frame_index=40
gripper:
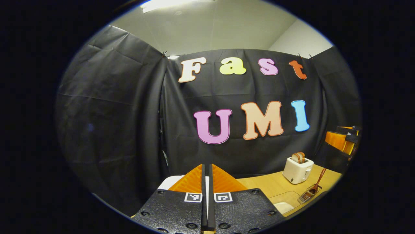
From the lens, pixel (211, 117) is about 0.779 meters away.
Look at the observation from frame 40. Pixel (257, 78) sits 0.707 meters from the camera.
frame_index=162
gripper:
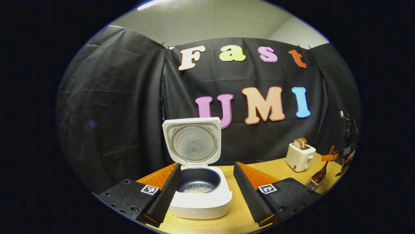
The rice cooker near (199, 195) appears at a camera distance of 0.225 meters.
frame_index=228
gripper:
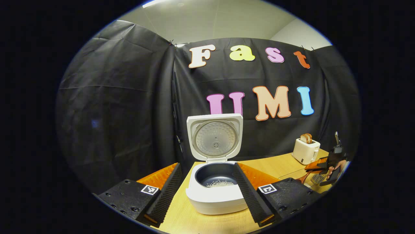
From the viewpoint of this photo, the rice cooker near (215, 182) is 0.410 meters away.
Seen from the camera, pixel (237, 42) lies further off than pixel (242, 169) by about 0.592 meters.
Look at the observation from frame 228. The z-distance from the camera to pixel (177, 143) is 0.832 meters.
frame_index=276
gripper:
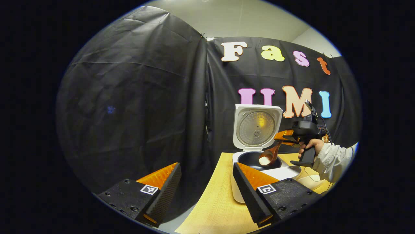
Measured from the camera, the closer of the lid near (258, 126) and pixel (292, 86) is the lid near (258, 126).
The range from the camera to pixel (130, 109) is 0.308 meters.
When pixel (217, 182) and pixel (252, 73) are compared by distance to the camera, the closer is pixel (217, 182).
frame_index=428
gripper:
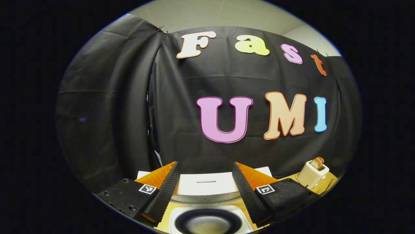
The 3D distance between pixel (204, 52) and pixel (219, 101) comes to 0.387 meters.
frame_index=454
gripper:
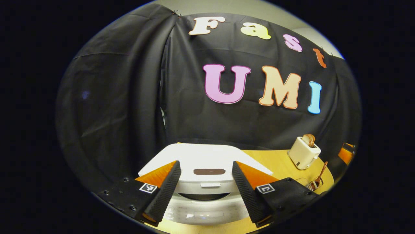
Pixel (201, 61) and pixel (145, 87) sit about 0.401 meters from each other.
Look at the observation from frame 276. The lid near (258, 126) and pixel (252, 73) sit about 0.593 meters from each other.
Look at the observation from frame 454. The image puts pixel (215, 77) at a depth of 0.607 meters.
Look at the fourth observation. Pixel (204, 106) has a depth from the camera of 0.807 meters.
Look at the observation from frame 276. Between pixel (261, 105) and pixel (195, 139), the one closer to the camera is pixel (261, 105).
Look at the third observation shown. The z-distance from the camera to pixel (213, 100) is 0.828 meters.
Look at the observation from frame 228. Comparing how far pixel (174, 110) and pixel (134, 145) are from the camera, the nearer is pixel (134, 145).
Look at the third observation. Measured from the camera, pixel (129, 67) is 0.389 meters away.
